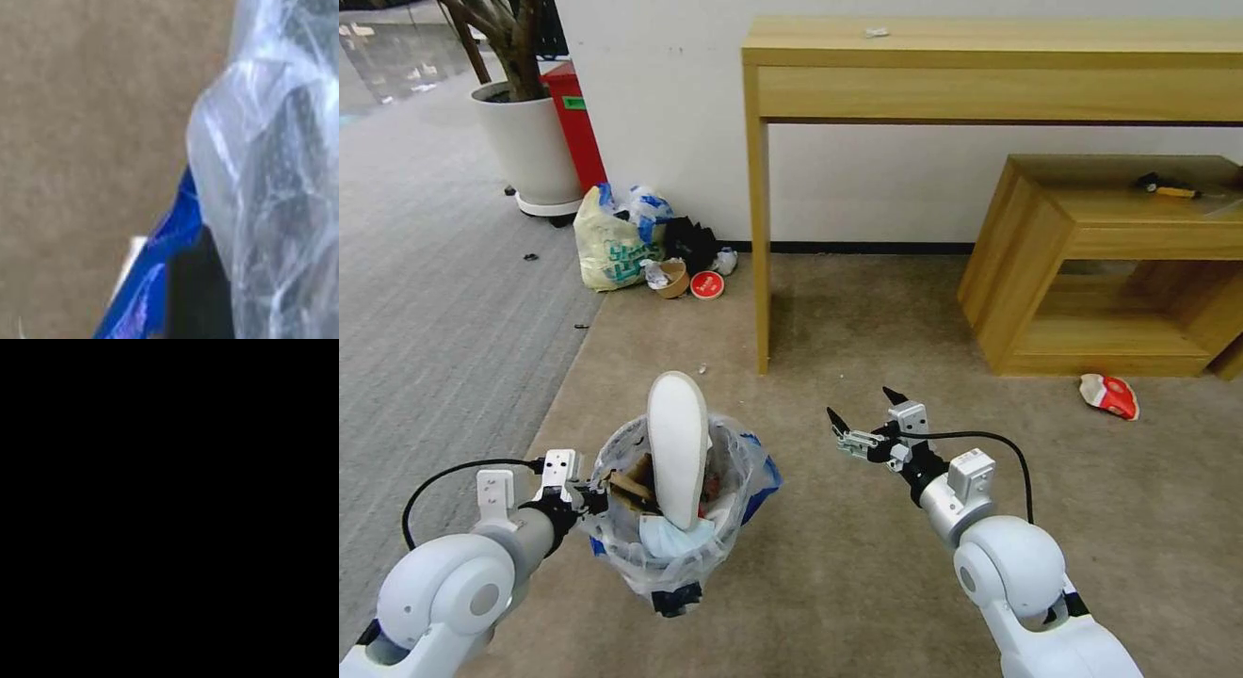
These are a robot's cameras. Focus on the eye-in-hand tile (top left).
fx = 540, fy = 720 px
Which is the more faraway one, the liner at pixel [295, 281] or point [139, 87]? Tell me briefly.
I think point [139, 87].
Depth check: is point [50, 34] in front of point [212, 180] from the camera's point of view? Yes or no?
No
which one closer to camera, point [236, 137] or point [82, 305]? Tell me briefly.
point [236, 137]
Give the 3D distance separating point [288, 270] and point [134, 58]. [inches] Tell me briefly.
roughly 15.7 inches
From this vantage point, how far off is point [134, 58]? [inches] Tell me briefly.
The camera is 19.2 inches from point [134, 58].
